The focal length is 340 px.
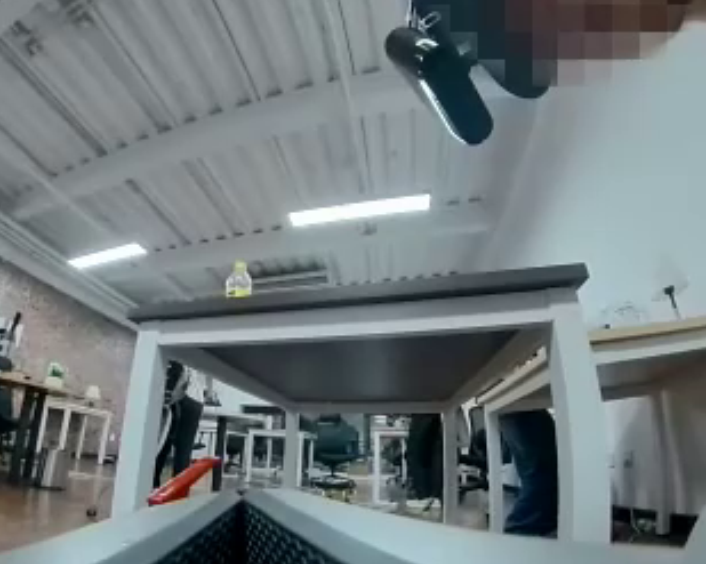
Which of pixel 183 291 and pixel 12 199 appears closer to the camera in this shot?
pixel 12 199

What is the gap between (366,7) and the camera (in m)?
2.057

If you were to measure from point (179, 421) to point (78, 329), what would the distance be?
11.886ft

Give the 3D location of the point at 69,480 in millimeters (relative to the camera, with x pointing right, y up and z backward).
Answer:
(-2340, -1744, -1991)

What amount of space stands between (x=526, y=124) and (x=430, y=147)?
33.28 inches

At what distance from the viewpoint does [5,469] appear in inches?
65.16

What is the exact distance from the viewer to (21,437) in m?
1.537

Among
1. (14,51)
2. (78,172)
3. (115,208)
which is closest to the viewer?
(14,51)

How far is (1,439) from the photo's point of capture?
1.933m

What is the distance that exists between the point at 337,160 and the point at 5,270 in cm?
428.3

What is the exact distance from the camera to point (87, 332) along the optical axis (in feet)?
13.902

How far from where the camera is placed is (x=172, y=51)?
2.032 meters

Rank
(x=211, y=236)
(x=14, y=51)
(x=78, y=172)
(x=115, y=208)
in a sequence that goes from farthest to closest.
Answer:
1. (x=211, y=236)
2. (x=115, y=208)
3. (x=78, y=172)
4. (x=14, y=51)

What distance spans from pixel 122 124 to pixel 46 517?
3.059 metres

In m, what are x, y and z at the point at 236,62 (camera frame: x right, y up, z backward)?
(-0.756, 1.647, -2.242)

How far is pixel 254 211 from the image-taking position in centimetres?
379.3

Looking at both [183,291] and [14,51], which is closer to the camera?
[14,51]

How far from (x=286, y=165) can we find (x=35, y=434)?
3347 mm

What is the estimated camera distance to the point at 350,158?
326.7 cm

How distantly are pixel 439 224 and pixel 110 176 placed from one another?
3.385m

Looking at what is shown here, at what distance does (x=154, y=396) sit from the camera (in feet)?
1.719

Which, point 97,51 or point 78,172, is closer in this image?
point 97,51

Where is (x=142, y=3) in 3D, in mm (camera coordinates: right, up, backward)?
(-1214, 1912, -1667)
